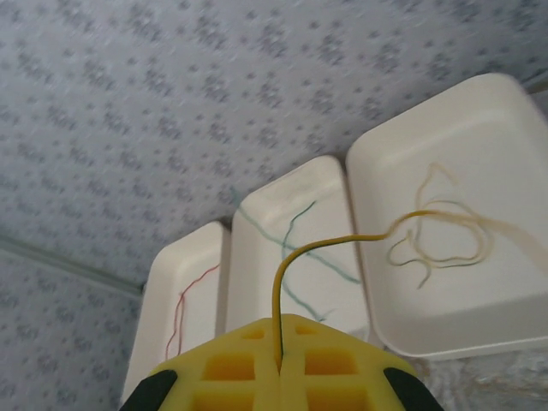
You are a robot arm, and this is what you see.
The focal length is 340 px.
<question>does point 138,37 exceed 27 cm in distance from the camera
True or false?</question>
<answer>True.</answer>
